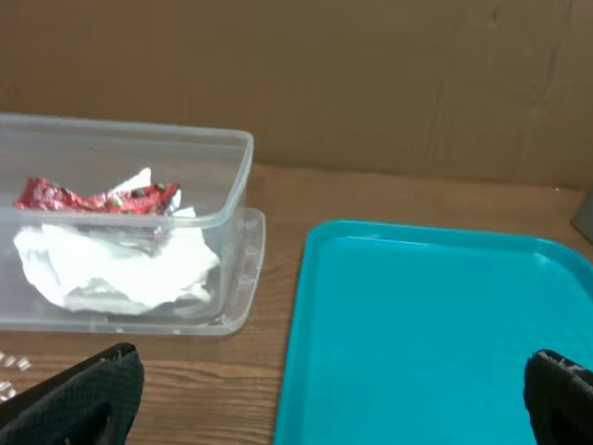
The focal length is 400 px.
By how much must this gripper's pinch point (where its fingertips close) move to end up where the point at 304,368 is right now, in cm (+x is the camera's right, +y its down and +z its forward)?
(-0.2, 7.2, 19.6)

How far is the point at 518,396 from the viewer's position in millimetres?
277

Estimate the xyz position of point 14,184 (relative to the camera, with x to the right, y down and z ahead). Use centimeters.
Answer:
(-30.6, -4.1, 46.7)

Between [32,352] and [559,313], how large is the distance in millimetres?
436

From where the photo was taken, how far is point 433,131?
1.876 ft

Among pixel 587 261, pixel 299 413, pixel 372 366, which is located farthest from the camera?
pixel 587 261

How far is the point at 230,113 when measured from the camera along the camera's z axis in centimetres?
58.0

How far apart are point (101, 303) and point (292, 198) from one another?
26.9cm

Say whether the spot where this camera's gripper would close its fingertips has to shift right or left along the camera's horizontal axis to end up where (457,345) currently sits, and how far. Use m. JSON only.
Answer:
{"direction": "right", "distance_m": 0.124}

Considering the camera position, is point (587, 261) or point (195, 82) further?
point (195, 82)

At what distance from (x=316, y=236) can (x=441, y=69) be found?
299 mm

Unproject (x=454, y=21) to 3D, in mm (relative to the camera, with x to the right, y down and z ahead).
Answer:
(202, -257, 494)

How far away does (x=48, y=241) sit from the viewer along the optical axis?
0.999 ft

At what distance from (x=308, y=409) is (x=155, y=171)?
299mm

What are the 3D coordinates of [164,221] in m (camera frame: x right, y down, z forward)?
(-0.084, 0.000, 0.269)

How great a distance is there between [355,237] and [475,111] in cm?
28.1

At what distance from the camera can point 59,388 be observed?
0.073 m

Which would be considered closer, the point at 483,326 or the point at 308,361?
the point at 308,361

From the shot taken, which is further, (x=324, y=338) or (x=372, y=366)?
(x=324, y=338)

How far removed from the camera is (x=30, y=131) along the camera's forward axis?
0.429 m

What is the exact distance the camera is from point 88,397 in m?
0.079

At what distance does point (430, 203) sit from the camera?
53.4 centimetres

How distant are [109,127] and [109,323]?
0.205 metres

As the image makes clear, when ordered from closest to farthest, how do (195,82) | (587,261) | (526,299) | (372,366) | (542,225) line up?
(372,366), (526,299), (587,261), (542,225), (195,82)

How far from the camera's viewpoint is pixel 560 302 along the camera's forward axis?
0.365 meters

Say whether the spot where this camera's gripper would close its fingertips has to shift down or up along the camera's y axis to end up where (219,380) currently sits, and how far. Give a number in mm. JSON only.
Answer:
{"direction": "down", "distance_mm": 76}

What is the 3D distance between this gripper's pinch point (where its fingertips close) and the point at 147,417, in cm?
21.6
